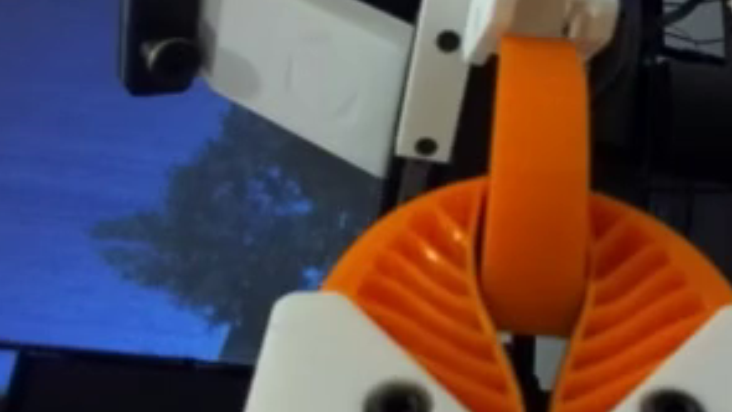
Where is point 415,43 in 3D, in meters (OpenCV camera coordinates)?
(0.017, -0.056, 0.310)

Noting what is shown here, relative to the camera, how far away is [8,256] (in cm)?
245.5

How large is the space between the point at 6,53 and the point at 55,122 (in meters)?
0.271

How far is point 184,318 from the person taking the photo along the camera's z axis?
2406 mm

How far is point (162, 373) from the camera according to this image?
5.841ft

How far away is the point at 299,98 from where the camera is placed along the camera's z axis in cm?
36.3

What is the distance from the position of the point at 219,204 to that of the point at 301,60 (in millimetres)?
2213

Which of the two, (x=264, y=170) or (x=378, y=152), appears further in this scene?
(x=264, y=170)

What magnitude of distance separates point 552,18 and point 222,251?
2.292m

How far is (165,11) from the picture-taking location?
37.3 cm

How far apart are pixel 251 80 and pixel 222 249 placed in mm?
2143

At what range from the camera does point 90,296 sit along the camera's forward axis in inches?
95.37

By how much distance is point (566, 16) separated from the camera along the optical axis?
0.233 meters

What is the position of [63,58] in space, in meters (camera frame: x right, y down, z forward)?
(-0.843, -0.423, 2.708)

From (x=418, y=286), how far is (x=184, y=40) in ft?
0.878

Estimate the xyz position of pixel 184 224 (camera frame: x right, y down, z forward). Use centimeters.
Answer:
(-46.8, 4.6, 251.1)

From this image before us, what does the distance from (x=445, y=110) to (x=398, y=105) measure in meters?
0.027

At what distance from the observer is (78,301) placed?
7.920 ft

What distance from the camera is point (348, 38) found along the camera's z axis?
1.120 ft
